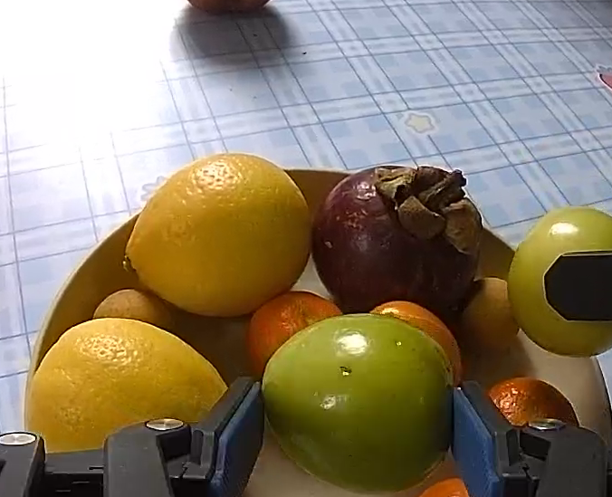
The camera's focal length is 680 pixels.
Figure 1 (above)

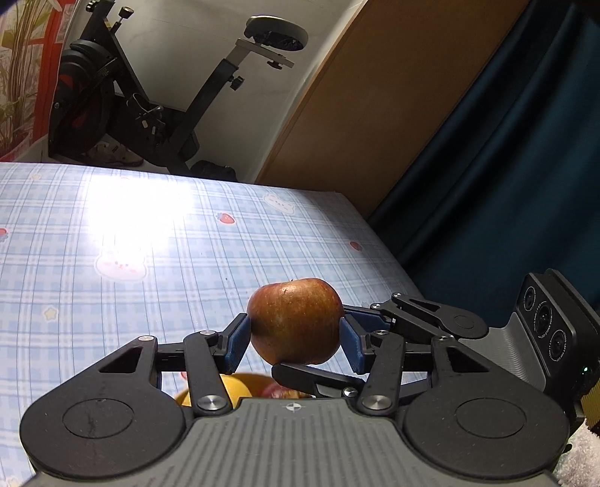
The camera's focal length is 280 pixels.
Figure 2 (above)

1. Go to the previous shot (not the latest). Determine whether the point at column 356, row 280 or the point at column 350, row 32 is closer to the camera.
The point at column 356, row 280
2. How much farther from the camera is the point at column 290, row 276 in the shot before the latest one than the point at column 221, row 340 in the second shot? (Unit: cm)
13.1 cm
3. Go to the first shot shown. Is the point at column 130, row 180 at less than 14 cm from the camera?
Nope
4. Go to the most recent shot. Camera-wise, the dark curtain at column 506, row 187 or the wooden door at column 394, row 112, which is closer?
The dark curtain
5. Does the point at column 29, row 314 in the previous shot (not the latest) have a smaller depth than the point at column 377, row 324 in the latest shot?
Nope
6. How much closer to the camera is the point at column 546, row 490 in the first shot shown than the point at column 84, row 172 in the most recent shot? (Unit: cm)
25.3 cm
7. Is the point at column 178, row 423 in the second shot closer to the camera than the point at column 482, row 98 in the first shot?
Yep
